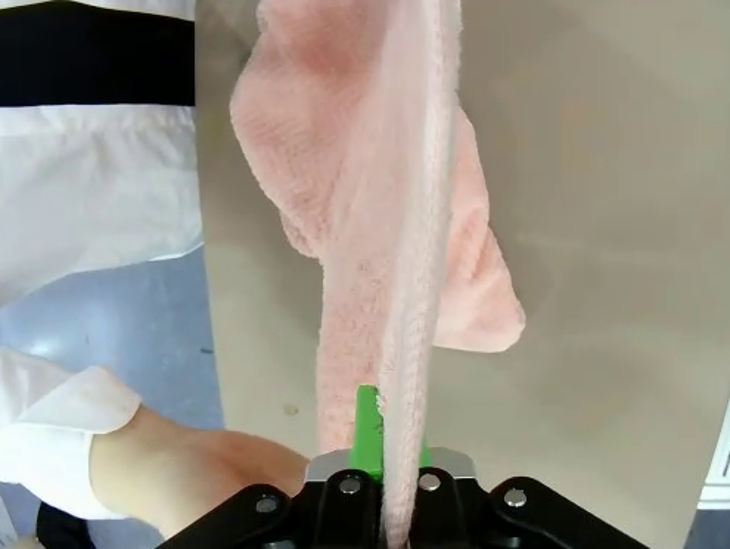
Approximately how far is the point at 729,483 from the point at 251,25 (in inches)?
34.16

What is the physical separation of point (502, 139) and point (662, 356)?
0.881ft

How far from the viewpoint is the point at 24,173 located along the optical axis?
1.305 ft

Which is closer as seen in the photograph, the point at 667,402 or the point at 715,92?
the point at 715,92

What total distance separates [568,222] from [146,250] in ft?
1.496

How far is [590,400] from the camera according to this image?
1.668ft

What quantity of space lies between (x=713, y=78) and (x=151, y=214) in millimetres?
590

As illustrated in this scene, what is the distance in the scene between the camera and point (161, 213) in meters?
0.570

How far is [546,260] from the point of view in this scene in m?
0.492

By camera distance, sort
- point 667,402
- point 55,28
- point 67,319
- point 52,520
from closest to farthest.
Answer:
point 55,28 < point 667,402 < point 67,319 < point 52,520

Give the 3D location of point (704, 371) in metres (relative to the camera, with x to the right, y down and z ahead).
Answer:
(0.342, 0.099, 0.461)

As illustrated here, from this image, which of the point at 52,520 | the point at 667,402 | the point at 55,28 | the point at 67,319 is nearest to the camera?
the point at 55,28

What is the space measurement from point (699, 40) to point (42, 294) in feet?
7.887

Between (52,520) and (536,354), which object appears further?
(52,520)

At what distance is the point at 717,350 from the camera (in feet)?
1.482

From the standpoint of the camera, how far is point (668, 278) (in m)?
0.455

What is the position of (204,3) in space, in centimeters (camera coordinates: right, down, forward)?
(-18.9, -31.1, 54.6)

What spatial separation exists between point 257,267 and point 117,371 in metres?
1.679

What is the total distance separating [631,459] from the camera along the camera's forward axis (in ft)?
1.663

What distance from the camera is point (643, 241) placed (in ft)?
1.496

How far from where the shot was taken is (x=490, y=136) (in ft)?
1.582

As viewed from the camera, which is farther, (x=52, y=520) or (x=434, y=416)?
(x=52, y=520)

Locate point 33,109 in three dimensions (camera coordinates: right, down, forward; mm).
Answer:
(-294, -143, 394)
